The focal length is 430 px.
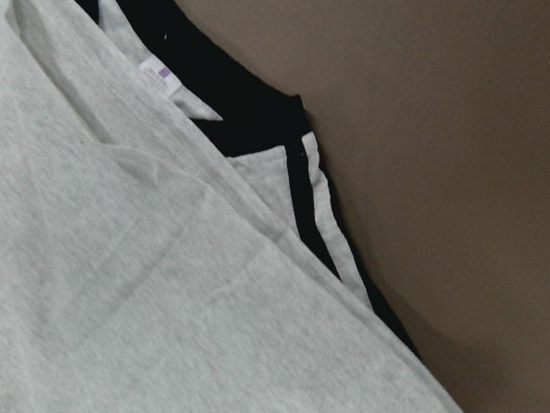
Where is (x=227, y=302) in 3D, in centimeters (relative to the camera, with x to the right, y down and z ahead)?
(-2.6, 5.3, 23.7)

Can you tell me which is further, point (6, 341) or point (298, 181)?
point (6, 341)

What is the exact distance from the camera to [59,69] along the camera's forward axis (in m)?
0.258

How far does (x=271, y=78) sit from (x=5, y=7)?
0.181 m

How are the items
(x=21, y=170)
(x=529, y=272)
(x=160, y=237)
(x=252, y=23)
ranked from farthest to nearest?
(x=21, y=170), (x=160, y=237), (x=252, y=23), (x=529, y=272)

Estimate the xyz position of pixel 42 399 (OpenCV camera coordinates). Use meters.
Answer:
(-0.149, 0.123, 0.277)

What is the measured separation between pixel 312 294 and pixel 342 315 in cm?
1.8

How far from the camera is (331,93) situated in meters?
0.217

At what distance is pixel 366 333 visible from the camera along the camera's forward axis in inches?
8.41

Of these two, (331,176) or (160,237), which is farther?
(160,237)

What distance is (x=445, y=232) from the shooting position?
206 mm

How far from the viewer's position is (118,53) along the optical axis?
0.809 feet

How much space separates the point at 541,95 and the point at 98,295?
0.259 m

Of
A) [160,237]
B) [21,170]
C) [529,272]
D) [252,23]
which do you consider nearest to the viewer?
[529,272]

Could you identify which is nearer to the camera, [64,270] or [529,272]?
[529,272]

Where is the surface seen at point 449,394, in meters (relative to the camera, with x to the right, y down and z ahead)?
(0.086, 0.092, 0.209)

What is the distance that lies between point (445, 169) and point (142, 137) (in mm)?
164

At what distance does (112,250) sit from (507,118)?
22.3 centimetres

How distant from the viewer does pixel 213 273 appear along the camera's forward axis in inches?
9.40

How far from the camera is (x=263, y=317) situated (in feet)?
0.760

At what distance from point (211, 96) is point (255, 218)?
7.1 centimetres

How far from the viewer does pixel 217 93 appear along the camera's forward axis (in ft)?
0.765

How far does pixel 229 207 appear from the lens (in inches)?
9.19
